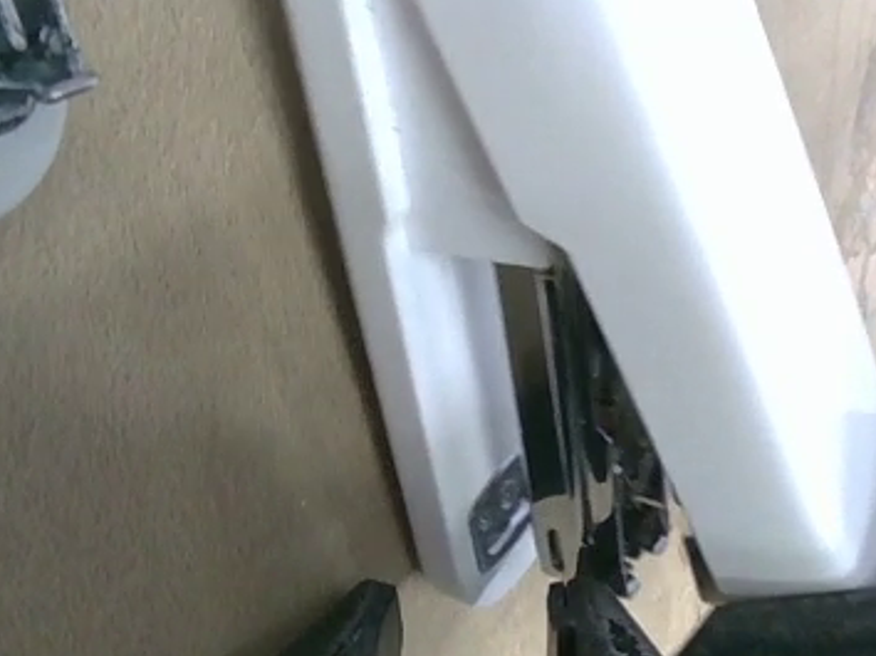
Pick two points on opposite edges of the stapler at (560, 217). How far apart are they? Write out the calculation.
Physical size ≈ 5.5 cm
Edge pixels: (346, 271), (804, 156)
Size in pixels = √((804 − 346)² + (271 − 156)²) = 472 px
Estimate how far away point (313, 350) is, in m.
0.136
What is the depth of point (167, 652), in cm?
12.2
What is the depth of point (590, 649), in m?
0.114
